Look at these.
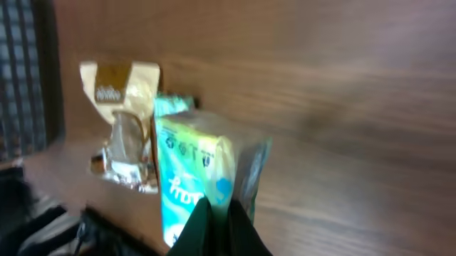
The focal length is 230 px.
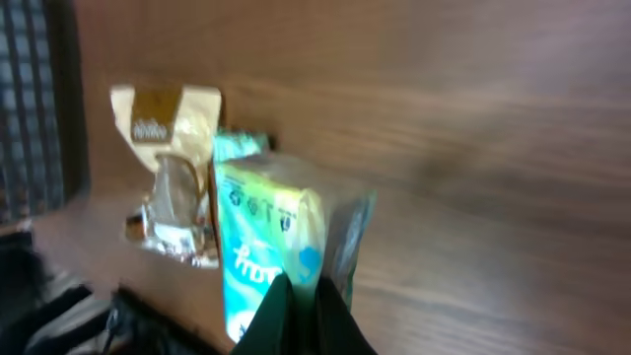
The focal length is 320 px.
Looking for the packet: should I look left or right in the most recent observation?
Left
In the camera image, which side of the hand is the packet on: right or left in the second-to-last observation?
Left
